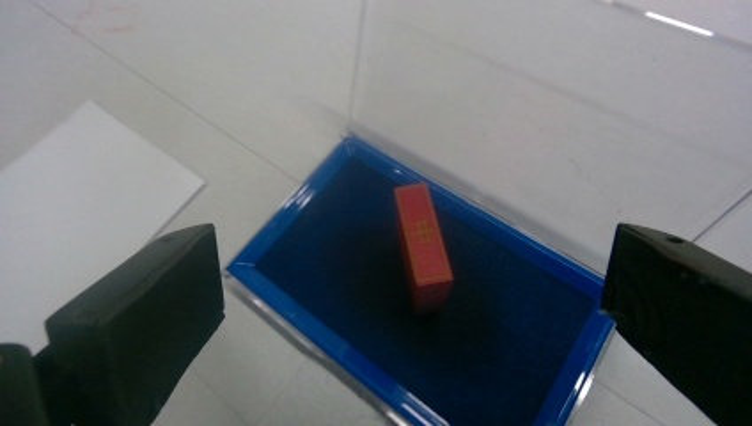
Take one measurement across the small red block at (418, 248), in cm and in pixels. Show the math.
Physical size: about 1.2 cm
Edge pixels: (403, 251), (444, 243)
Apparent size = sqrt((444 - 403)^2 + (251 - 243)^2) = 42 px
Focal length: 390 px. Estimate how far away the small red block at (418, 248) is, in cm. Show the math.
Distance = focal length * physical size / apparent size = 390 * 1.2 / 42 = 11.1 cm
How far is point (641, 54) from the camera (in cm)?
21.2
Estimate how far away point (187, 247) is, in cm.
7.7
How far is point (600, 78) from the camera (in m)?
0.206
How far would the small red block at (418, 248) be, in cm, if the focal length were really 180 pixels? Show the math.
Distance = focal length * physical size / apparent size = 180 * 1.2 / 42 = 5.1 cm
